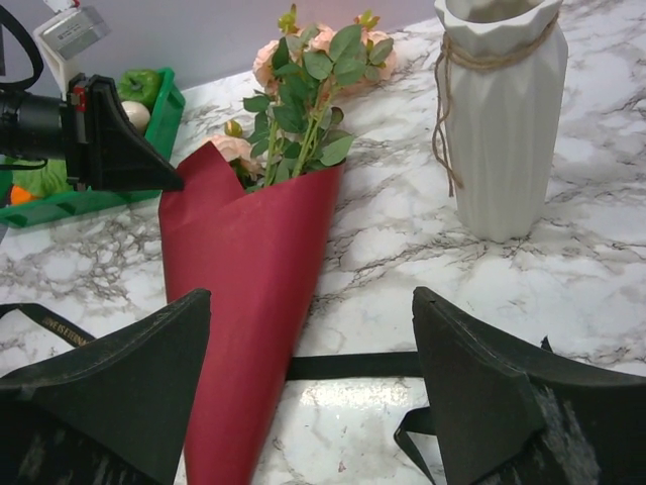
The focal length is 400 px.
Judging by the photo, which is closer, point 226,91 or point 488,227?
point 488,227

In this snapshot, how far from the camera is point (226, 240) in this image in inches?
16.07

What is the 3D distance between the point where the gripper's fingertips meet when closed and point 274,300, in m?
0.25

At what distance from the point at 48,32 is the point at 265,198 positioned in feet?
0.70

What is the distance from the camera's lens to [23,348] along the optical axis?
57.9cm

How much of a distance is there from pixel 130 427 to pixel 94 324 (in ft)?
1.78

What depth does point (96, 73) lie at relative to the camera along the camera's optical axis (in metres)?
0.72

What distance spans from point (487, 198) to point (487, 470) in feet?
0.95

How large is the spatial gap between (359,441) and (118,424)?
1.051 feet

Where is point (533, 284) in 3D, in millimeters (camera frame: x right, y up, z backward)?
(195, -37, -369)

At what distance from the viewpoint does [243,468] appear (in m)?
0.36

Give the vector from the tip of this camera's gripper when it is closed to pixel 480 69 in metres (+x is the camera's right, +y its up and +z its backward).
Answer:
(0.098, 0.123, -0.083)

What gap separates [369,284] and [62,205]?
537mm

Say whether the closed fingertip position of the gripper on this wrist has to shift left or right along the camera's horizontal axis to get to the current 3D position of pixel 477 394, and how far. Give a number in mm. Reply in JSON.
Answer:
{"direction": "right", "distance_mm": 38}

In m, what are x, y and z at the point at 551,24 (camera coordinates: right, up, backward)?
(0.125, 0.122, -0.217)

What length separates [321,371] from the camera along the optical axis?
40.2 cm

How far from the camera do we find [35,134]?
34.2cm

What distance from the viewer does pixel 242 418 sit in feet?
1.22

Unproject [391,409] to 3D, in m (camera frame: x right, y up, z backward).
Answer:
(0.060, -0.152, -0.363)

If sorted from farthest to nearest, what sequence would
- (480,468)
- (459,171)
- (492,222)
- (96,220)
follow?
(96,220), (492,222), (459,171), (480,468)

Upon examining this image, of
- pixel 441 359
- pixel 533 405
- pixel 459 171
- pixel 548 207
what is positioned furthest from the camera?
pixel 548 207

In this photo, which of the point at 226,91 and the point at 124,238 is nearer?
the point at 124,238

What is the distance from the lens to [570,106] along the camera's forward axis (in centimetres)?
44.0

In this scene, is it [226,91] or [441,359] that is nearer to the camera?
[441,359]

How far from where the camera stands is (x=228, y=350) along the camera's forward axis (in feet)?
1.25

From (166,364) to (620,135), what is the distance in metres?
0.48

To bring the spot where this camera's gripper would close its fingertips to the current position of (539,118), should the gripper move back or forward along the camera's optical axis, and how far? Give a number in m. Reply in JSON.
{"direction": "forward", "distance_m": 0.111}
